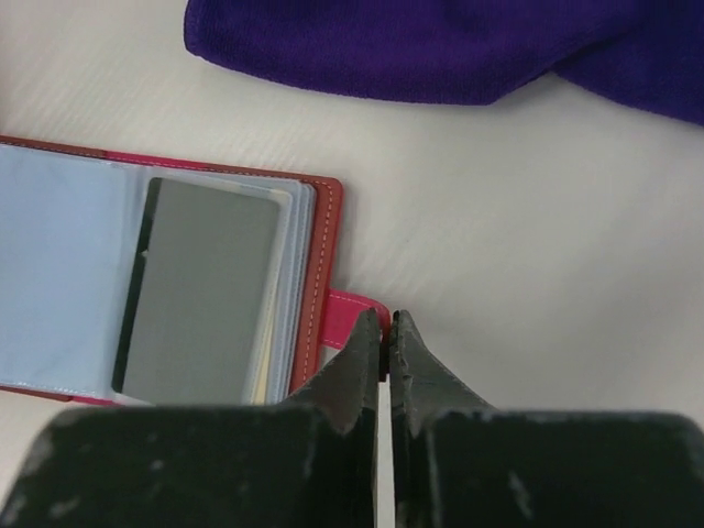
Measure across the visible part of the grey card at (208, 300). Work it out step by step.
True size ≈ 5.0 cm
Edge pixels: (140, 287), (262, 311)
Size in pixels = sqrt((262 - 140)^2 + (311 - 287)^2) = 124 px
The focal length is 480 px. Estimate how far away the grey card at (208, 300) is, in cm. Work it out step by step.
Distance from the camera = focal length * true size / size in pixels = 480 * 5.0 / 124 = 19.4 cm
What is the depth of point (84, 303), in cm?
18.8
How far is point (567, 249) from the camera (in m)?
0.183
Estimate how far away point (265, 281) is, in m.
0.175
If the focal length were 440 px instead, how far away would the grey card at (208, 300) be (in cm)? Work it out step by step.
Distance from the camera = focal length * true size / size in pixels = 440 * 5.0 / 124 = 17.7 cm
